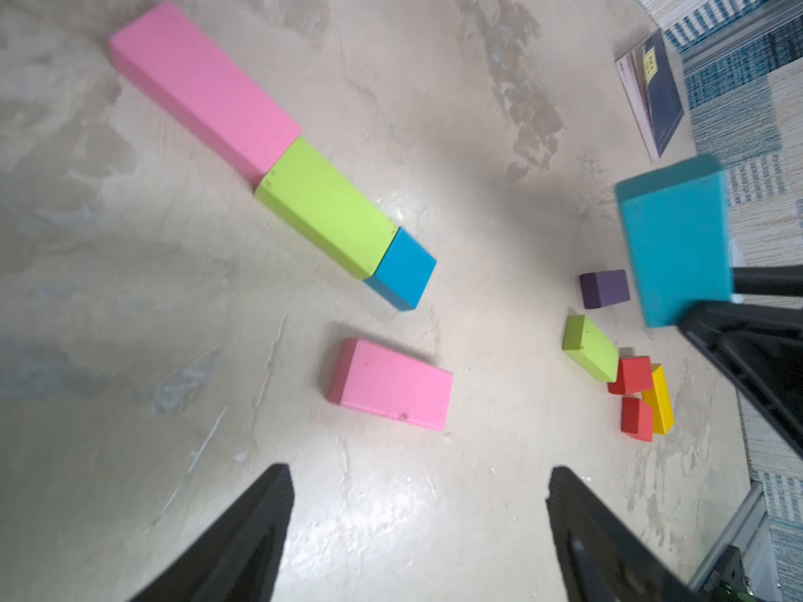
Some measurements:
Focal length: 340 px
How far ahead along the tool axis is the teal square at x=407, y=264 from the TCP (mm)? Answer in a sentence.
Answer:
The approach-axis offset between the TCP and the teal square at x=407, y=264 is 94 mm.
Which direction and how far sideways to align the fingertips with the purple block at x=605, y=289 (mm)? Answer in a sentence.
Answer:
The sideways correction needed to align the end effector with the purple block at x=605, y=289 is 156 mm to the right.
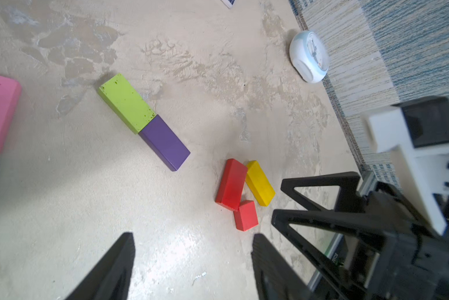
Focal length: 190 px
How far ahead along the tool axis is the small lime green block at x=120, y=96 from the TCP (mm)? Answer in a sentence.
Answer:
The approach-axis offset between the TCP and the small lime green block at x=120, y=96 is 145 mm.
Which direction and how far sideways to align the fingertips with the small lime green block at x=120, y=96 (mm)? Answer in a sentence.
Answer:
The sideways correction needed to align the end effector with the small lime green block at x=120, y=96 is 83 mm to the left.
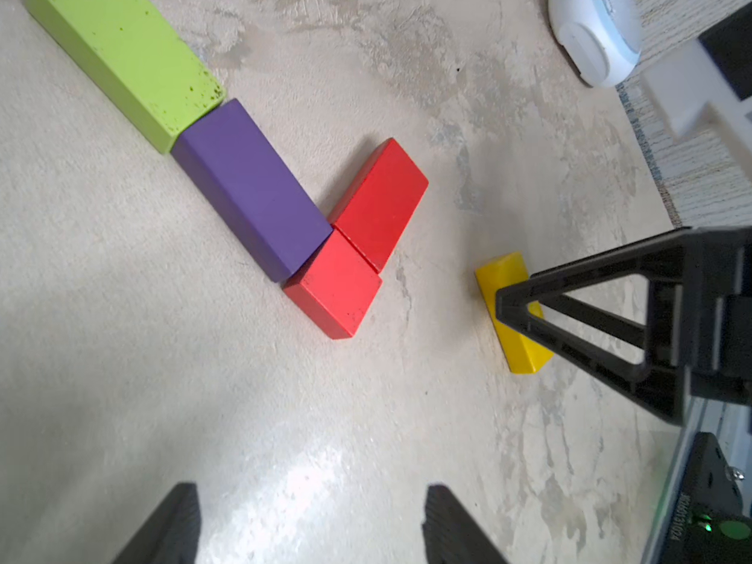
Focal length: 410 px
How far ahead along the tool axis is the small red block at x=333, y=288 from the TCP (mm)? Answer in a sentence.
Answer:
The approach-axis offset between the TCP and the small red block at x=333, y=288 is 78 mm.
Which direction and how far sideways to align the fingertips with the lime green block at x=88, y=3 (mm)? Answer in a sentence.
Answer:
The sideways correction needed to align the end effector with the lime green block at x=88, y=3 is 75 mm to the left.
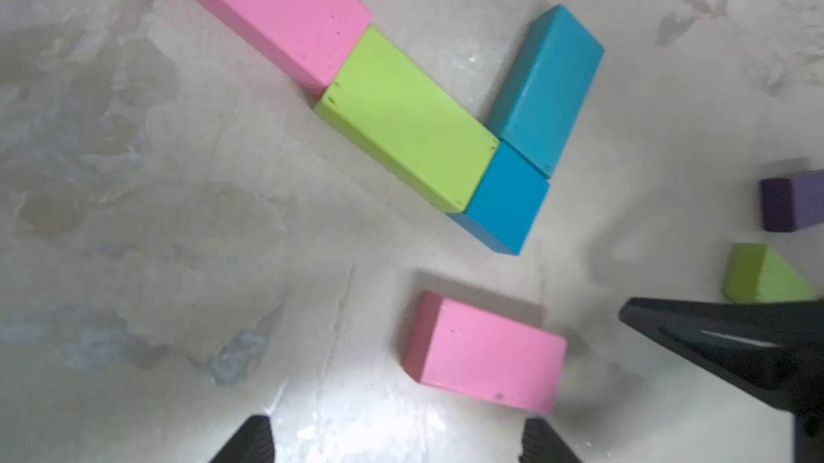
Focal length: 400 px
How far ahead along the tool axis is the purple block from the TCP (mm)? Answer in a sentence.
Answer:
The approach-axis offset between the TCP and the purple block is 141 mm.
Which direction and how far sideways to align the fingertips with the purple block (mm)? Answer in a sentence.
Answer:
The sideways correction needed to align the end effector with the purple block is 225 mm to the right.
